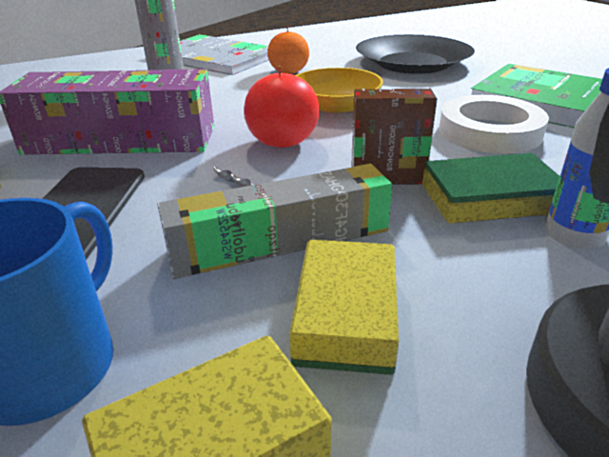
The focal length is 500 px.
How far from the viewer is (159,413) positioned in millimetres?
233

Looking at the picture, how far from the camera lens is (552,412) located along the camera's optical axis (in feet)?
0.833

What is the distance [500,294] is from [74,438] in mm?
281

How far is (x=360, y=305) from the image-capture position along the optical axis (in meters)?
0.306

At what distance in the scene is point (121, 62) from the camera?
2.799 ft

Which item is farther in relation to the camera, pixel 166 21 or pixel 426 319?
pixel 166 21

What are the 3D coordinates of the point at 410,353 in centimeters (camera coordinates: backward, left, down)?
(-31.0, -6.5, 7.7)

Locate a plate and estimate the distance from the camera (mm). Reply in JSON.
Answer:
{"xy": [415, 52], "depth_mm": 855}

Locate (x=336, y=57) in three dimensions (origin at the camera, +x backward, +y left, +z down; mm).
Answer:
(-854, -54, -290)

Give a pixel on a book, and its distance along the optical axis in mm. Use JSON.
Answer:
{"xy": [222, 54], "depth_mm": 830}

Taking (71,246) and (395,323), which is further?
(395,323)

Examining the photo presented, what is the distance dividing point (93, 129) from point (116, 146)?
2.8 centimetres

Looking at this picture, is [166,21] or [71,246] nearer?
[71,246]

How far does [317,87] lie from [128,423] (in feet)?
1.800

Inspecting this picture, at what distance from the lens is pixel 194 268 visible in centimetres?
37.3

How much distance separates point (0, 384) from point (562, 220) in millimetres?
391

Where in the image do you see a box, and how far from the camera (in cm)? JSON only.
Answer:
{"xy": [394, 131], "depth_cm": 45.5}

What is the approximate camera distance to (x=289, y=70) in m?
0.764

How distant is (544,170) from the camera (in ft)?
1.468

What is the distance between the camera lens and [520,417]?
0.890 ft
